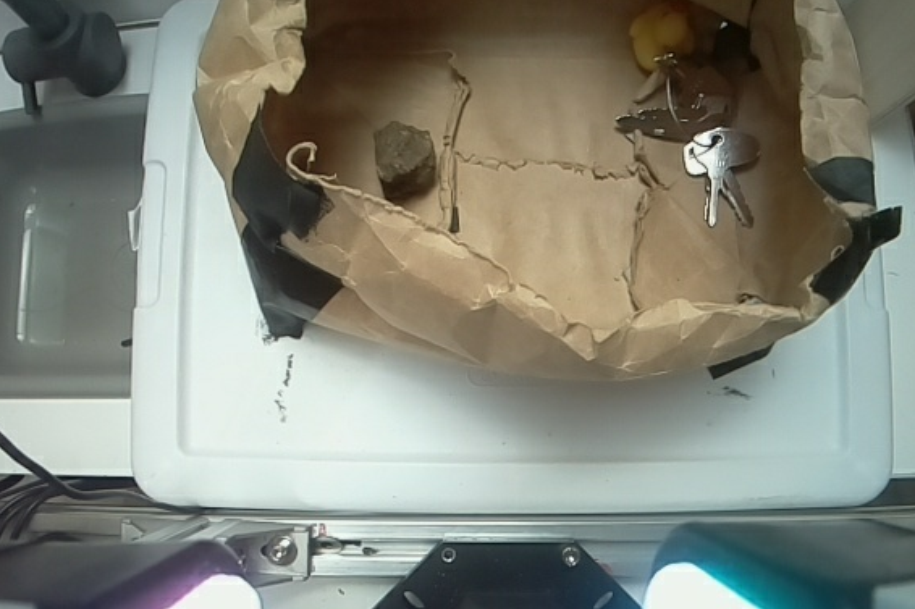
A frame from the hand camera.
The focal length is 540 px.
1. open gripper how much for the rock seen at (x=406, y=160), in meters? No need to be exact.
0.03m
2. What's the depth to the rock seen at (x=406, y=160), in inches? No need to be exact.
10in
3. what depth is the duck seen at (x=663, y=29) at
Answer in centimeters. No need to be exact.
26cm
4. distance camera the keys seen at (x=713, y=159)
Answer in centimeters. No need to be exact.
28cm
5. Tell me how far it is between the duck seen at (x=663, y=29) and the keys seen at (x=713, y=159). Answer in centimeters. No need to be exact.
7cm
